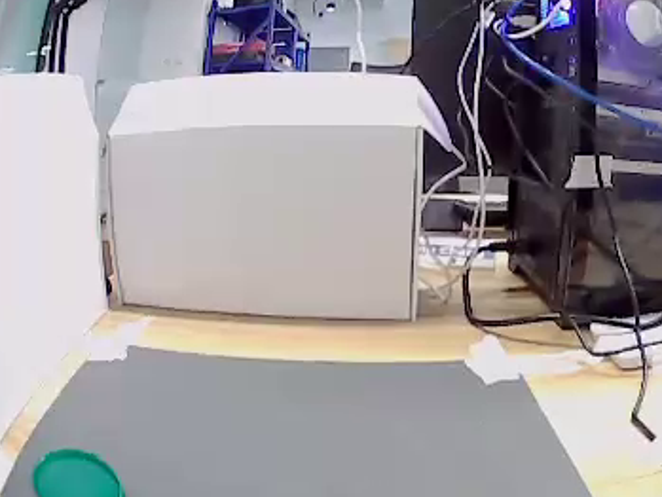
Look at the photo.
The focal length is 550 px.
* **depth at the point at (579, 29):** 41.5 cm
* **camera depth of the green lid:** 23.5 cm
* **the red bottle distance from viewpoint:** not in view
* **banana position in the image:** not found
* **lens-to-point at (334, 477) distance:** 29.1 cm
